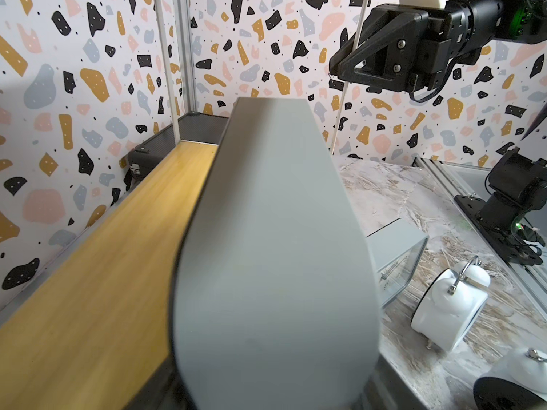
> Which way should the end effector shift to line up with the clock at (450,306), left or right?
Right, no doubt.
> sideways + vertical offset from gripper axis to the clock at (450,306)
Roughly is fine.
It's 7 inches to the right and 5 inches down in the gripper's frame.
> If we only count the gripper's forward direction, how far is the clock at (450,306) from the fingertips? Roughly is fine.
5 inches more.
